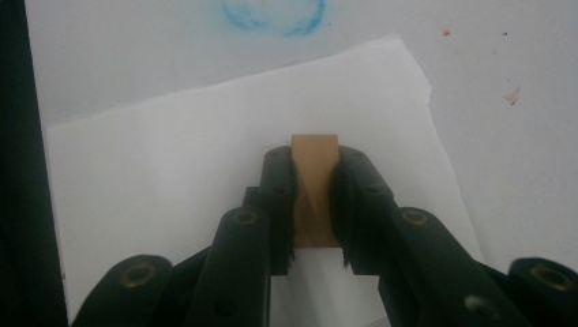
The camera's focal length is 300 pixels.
Let me know the depth of the small tan block at <314, 187>. (Unit: metres) Answer: 0.093
depth from camera for the surface at <180, 301>
(Unit: metres) Answer: 0.062
The surface at <85, 218> and the small tan block at <314, 187>: distance, in metres? Answer: 0.081
Estimate the distance that separates the surface at <468, 89> and the surface at <267, 166>. (Unit: metres) Answer: 0.106
Where along the depth axis is the surface at <116, 243>, counting from the camera, in metres? Answer: 0.102
How far does the camera sit from the surface at <267, 166>, in metres? Answer: 0.088
Tell me the distance between the camera and the surface at <85, 218>. (Unit: metres) Answer: 0.103
Find the distance between the surface at <101, 273> and the camera. (Unit: metres) Answer: 0.099
